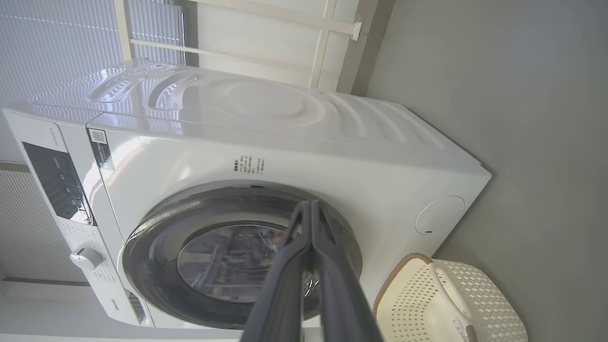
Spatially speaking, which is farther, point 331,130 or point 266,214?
point 331,130

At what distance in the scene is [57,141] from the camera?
0.303m

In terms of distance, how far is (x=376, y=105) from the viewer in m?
0.628

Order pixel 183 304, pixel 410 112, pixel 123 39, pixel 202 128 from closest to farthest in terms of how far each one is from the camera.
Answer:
pixel 202 128, pixel 183 304, pixel 410 112, pixel 123 39

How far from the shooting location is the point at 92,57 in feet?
2.891

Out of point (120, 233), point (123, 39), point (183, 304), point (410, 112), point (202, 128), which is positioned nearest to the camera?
point (202, 128)

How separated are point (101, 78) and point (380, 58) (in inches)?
34.30

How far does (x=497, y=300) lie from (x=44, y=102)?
28.90 inches

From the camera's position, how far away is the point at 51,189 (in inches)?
13.76

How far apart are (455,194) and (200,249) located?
1.601 feet

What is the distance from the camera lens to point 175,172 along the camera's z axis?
342 millimetres

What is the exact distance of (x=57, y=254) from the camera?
131.9 cm

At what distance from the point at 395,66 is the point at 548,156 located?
0.558 metres

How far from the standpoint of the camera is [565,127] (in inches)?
12.83

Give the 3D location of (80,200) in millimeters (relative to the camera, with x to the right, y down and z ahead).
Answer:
(-350, 46, 361)

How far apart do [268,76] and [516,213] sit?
934 mm

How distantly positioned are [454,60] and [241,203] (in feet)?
1.905

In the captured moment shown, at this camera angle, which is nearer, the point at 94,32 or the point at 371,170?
the point at 371,170

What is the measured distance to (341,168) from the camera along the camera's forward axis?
0.365m

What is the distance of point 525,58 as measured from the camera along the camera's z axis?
0.390 metres

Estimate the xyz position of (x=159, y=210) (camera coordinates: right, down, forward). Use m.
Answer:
(-0.215, 0.059, 0.351)

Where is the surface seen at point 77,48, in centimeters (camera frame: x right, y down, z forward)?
(-86.3, -46.7, 85.9)

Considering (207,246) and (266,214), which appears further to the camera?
(207,246)
